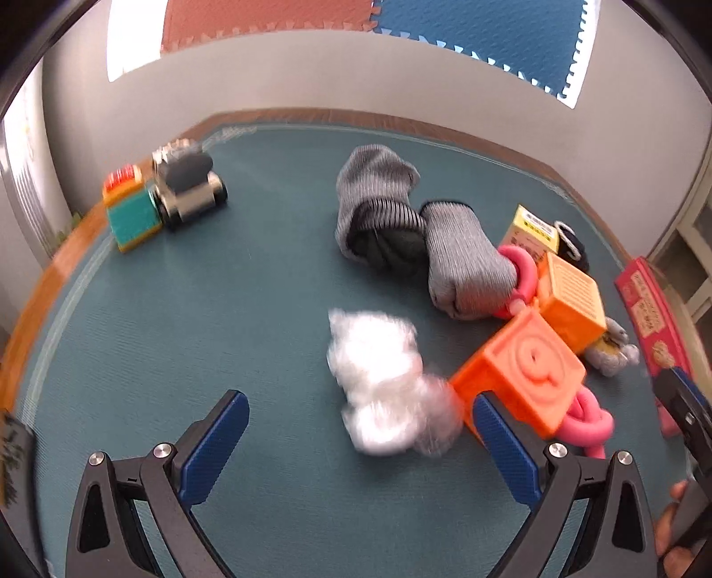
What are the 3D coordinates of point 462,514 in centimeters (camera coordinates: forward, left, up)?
(10.9, -5.4, -10.7)

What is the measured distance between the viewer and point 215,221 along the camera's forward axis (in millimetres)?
219

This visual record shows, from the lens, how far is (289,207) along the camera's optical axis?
0.789ft

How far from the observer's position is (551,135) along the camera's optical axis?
1.737 ft

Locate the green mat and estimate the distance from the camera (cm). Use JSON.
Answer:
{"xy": [222, 311], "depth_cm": 16.5}

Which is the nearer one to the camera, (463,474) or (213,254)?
(463,474)

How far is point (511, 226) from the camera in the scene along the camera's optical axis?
0.622ft

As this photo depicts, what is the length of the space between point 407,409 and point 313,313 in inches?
3.51

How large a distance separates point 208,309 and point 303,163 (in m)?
0.24

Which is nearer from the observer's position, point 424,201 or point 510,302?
point 510,302

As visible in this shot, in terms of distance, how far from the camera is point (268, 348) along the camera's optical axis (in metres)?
0.15

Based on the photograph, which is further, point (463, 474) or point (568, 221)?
point (568, 221)

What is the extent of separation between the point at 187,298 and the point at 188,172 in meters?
0.11

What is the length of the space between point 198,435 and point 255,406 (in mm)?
62

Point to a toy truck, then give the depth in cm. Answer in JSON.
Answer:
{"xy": [187, 187], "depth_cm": 18.5}

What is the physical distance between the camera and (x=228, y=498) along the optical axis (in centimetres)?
10.1

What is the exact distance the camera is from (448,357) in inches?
6.56

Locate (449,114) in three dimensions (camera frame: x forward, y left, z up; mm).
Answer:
(543, -230, 510)

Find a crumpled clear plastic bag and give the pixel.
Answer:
(382,382)

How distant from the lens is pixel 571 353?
4.52 inches
